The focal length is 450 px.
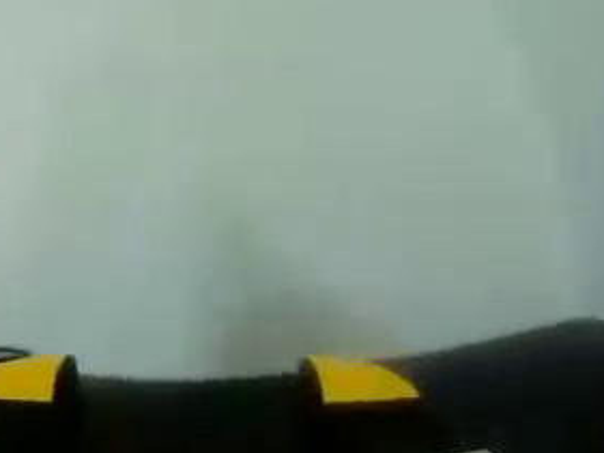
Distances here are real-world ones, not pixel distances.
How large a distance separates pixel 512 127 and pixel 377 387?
0.610m

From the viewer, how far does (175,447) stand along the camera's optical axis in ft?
1.141

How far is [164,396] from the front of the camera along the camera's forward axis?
55.5 cm

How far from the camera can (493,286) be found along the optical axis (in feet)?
1.975

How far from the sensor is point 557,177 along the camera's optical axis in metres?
0.583

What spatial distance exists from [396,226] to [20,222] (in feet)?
2.267

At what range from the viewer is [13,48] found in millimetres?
812

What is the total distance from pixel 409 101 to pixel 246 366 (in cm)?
45.5

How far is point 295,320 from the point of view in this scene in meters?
0.657

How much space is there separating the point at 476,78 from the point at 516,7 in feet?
0.462

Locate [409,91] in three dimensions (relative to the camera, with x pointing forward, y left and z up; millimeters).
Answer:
(642, -165, 191)

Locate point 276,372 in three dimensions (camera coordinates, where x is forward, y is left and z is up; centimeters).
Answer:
(65.5, 2.9, -21.7)

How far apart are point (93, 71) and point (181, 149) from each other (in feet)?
0.855

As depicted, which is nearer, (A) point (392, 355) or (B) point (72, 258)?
(A) point (392, 355)

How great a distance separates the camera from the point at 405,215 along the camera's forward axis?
2.085ft

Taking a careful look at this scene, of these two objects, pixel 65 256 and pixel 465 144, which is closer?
pixel 465 144

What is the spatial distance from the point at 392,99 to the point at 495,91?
0.528 ft

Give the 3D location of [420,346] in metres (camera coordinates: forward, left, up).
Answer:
(0.619, -0.172, -0.171)

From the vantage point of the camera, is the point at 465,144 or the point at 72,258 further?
the point at 72,258

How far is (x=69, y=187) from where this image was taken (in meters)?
0.752

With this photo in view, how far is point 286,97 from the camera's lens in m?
0.680
